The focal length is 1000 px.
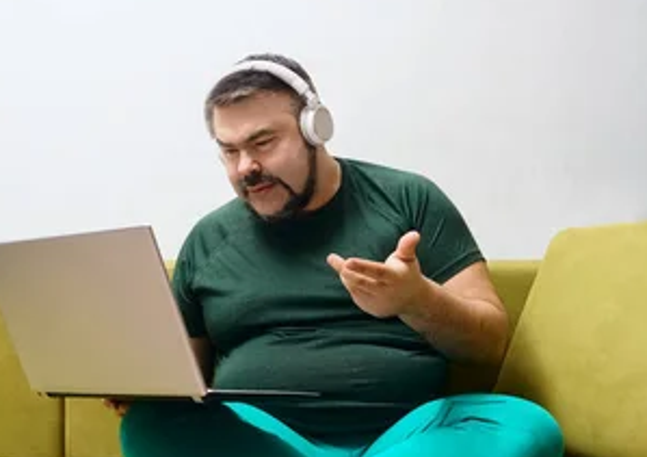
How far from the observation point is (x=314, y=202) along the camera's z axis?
155 cm

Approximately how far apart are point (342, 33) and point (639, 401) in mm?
1018

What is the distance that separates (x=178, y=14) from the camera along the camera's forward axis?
6.62 feet

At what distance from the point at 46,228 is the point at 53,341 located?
89 cm

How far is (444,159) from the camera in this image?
78.0 inches

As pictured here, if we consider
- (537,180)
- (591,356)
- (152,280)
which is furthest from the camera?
(537,180)

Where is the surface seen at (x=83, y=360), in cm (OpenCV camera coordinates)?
(-27, 15, 113)

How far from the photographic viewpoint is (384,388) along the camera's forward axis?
1418mm

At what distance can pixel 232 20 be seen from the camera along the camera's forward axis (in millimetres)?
2009

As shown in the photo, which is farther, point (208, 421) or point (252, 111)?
point (252, 111)

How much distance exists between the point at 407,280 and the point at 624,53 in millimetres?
986

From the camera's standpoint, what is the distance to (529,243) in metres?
1.98

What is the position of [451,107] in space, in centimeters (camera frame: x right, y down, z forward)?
(25, -23, 198)

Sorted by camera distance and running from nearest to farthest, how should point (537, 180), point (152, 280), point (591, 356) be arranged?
point (152, 280) < point (591, 356) < point (537, 180)

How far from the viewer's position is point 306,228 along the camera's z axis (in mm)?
1553

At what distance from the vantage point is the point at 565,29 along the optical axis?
6.51ft

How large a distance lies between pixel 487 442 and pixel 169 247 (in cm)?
96

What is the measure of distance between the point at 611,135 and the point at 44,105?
3.68 ft

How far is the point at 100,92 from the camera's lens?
2.02m

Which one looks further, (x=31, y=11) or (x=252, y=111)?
(x=31, y=11)

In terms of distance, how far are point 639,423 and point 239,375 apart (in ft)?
1.81

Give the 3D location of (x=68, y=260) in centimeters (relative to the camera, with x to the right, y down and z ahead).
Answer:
(-28, 4, 107)
